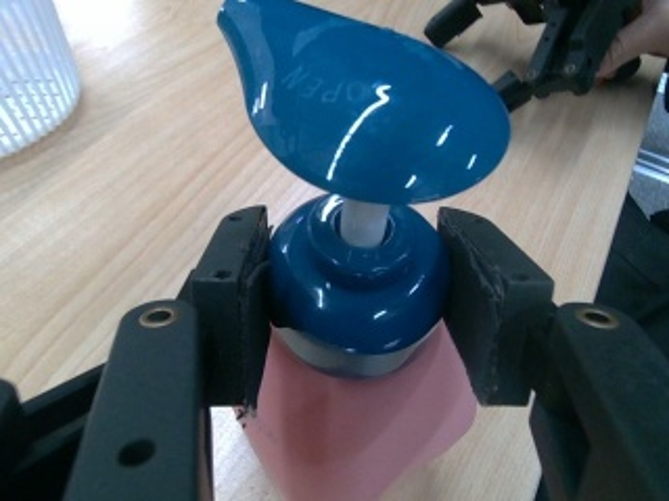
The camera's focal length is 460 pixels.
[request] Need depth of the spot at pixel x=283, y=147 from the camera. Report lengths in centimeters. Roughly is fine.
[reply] The spot at pixel x=283, y=147 appears at a camera distance of 7 centimeters.
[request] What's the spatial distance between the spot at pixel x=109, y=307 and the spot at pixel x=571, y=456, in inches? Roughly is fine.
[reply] The spot at pixel x=571, y=456 lies at a distance from the spot at pixel x=109, y=307 of about 9 inches.
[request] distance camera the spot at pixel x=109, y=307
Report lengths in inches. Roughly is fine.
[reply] In this image, the depth of the spot at pixel x=109, y=307 is roughly 9 inches.
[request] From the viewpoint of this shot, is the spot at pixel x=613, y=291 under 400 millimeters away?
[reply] yes
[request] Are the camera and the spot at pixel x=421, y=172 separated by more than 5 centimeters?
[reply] yes
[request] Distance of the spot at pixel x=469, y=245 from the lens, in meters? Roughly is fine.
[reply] From where the picture was taken, the spot at pixel x=469, y=245 is about 0.09 meters away.
